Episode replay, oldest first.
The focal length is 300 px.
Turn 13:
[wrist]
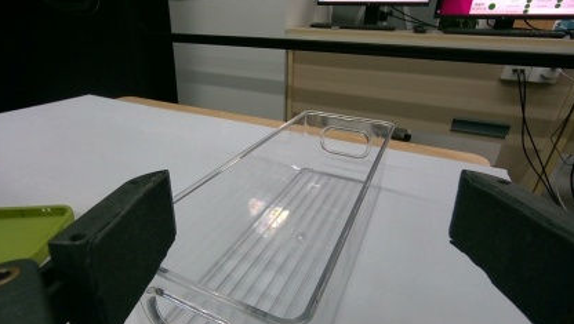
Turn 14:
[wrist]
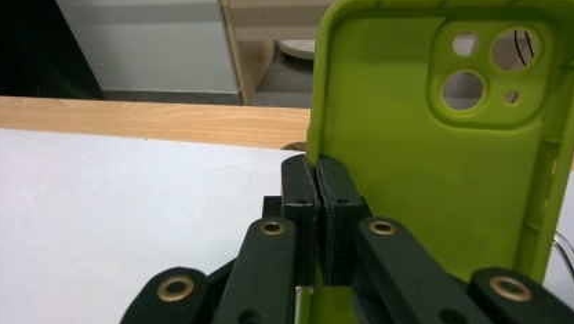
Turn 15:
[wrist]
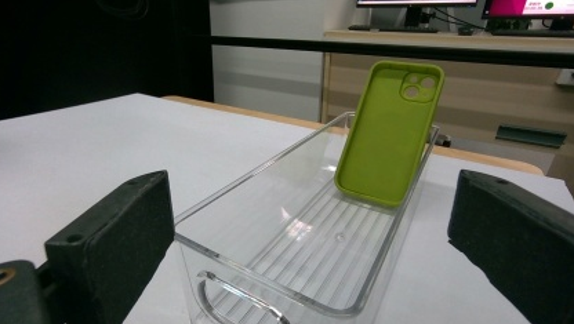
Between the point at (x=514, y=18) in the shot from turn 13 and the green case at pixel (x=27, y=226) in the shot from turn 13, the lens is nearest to the green case at pixel (x=27, y=226) in the shot from turn 13.
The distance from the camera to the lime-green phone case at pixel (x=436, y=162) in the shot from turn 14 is 0.3 feet.
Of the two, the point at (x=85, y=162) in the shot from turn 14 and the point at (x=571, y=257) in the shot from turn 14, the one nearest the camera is the point at (x=571, y=257) in the shot from turn 14.
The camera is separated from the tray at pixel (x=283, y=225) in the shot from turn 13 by 0.9 feet.
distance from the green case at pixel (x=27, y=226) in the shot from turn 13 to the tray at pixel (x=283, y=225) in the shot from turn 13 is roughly 0.7 feet
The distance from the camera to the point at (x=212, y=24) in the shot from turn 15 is 5.8 feet.
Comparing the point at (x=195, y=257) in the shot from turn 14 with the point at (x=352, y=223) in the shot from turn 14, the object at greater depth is the point at (x=195, y=257) in the shot from turn 14.
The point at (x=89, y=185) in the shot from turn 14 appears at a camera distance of 0.8 feet.
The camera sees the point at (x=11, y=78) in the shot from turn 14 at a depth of 3.8 feet.
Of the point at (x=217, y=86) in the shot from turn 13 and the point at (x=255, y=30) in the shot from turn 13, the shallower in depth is the point at (x=255, y=30) in the shot from turn 13.
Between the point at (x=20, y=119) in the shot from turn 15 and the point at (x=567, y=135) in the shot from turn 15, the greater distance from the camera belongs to the point at (x=567, y=135) in the shot from turn 15.
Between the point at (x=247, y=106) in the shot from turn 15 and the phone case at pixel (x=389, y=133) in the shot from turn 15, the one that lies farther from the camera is the point at (x=247, y=106) in the shot from turn 15.
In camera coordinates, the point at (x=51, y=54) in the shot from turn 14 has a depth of 4.0 feet.
